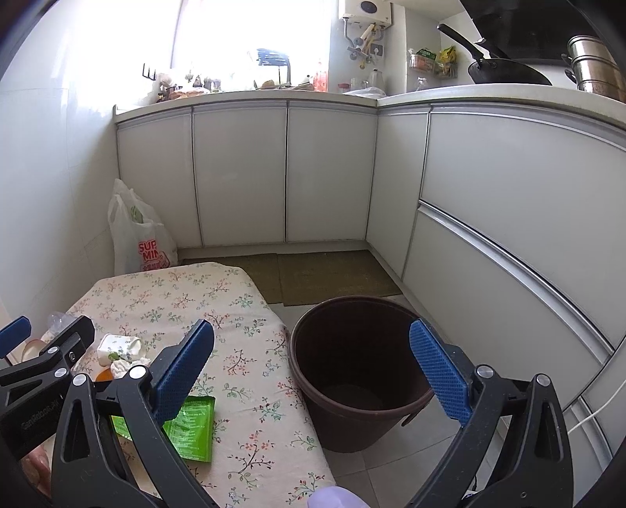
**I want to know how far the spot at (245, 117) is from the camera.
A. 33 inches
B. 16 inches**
A

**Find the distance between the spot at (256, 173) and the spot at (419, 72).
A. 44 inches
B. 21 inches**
A

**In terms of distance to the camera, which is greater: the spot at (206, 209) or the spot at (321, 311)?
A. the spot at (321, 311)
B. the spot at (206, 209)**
B

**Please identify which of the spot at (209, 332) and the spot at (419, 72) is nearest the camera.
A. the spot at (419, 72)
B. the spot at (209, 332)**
B

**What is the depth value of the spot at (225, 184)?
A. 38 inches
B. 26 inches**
A

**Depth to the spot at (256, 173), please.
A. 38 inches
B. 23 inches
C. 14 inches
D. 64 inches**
A

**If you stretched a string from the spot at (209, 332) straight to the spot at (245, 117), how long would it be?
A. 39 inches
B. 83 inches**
A

